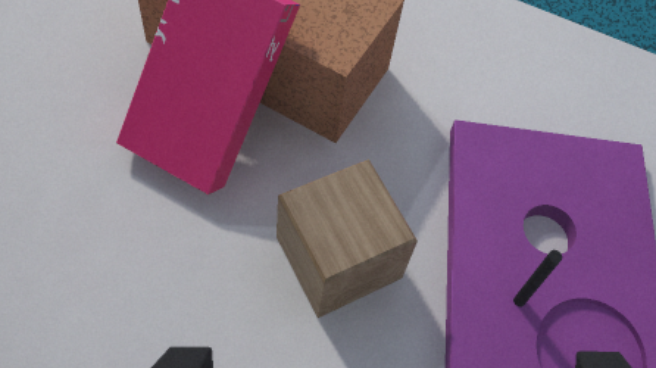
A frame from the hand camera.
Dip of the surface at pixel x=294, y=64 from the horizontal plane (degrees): 90
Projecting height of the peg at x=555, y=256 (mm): 40
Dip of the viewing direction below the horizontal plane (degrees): 61
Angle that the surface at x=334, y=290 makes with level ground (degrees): 90
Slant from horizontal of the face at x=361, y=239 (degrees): 0
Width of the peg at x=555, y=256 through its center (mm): 4
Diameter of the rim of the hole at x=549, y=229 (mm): 21
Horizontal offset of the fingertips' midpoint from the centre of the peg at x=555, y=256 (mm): 84
